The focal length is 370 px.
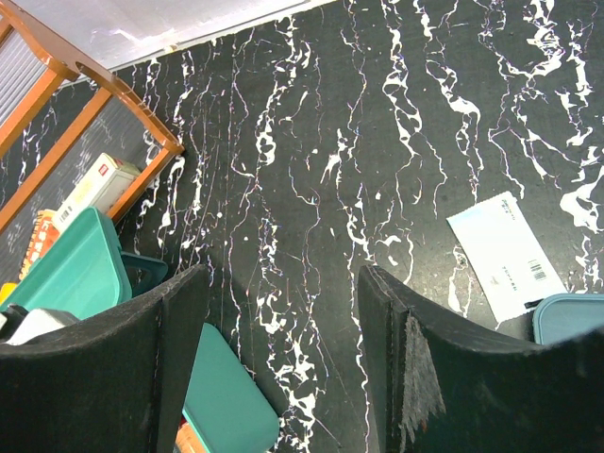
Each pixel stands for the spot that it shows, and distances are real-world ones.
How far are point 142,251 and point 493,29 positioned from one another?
0.473 m

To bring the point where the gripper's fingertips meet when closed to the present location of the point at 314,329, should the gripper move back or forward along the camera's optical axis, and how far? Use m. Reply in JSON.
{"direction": "forward", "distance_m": 0.224}

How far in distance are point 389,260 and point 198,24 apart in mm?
424

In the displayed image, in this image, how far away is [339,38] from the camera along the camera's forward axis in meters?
0.436

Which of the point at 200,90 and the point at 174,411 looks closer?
the point at 174,411

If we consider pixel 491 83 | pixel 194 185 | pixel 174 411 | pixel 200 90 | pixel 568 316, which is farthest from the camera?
pixel 200 90

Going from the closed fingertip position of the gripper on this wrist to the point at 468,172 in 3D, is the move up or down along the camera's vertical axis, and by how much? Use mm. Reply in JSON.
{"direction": "up", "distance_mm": 72}

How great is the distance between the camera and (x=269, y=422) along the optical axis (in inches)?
13.78

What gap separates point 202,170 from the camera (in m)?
0.468

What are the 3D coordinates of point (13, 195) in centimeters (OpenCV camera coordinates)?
(-43.9, -5.2, 55.7)

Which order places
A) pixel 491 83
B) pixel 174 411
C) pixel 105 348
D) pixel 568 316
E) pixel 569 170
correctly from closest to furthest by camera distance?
pixel 105 348
pixel 174 411
pixel 568 316
pixel 569 170
pixel 491 83

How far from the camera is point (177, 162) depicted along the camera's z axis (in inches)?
19.11

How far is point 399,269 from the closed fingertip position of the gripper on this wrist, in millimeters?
231

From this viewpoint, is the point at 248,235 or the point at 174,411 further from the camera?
the point at 248,235

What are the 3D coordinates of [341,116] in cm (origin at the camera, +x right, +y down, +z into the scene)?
(4.3, -12.6, 41.3)

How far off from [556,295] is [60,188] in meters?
0.635

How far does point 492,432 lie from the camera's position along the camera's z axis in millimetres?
57

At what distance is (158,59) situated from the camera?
54.1cm

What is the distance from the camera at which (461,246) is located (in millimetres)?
338

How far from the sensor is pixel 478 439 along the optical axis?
0.060 metres

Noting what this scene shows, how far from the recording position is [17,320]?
213mm

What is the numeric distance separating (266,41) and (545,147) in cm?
34.5

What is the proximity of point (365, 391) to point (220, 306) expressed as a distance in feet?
0.592

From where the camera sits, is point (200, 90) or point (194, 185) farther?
point (200, 90)

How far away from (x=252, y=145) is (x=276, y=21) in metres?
0.172

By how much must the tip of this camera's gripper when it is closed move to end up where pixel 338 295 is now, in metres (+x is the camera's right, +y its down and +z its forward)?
(0.044, 0.049, 0.223)

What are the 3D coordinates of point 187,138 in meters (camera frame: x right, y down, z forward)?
(-0.152, -0.121, 0.488)
